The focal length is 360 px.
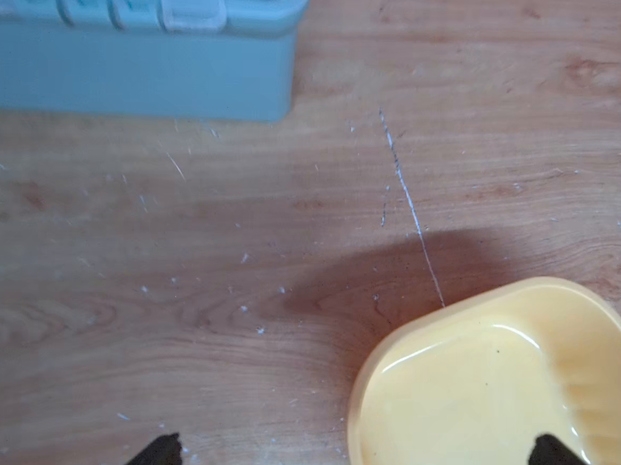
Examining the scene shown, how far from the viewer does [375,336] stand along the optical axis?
0.231 meters

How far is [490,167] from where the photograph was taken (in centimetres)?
27.6

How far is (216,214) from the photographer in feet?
0.842

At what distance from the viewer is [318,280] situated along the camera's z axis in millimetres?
243

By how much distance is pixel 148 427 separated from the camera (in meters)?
0.213

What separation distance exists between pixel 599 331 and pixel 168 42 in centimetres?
28.1

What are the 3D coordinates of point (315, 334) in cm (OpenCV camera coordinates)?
(0.4, 6.3, 23.1)

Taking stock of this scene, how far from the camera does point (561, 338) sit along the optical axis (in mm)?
215

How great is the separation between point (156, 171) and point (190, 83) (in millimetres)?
67

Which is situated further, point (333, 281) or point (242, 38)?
point (333, 281)

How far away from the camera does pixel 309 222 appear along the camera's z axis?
0.256 metres

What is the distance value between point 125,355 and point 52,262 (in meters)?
0.075

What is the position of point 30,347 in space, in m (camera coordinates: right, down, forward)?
(-0.164, 0.064, 0.227)

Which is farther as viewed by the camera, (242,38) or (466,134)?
(466,134)

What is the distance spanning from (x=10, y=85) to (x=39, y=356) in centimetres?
15.4

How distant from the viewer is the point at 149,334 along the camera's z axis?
9.07 inches

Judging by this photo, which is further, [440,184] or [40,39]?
[440,184]
